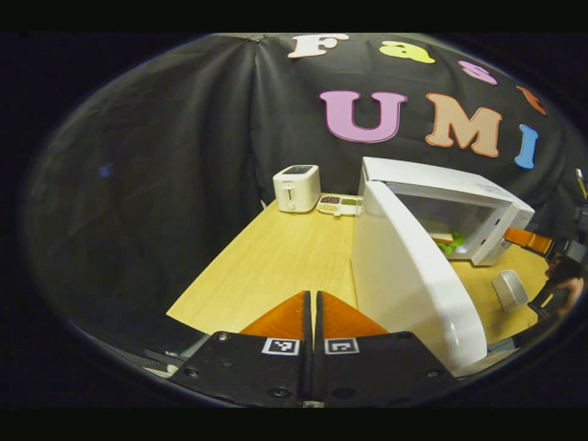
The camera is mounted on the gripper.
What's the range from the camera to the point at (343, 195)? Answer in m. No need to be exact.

About 0.77 m.

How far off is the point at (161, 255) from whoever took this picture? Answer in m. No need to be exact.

About 0.49 m.

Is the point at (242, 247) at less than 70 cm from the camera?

Yep.

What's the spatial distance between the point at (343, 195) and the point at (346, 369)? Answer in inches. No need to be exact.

About 30 in.

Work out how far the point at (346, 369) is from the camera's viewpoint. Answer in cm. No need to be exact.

About 5 cm.

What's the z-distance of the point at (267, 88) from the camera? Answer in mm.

About 635 mm.

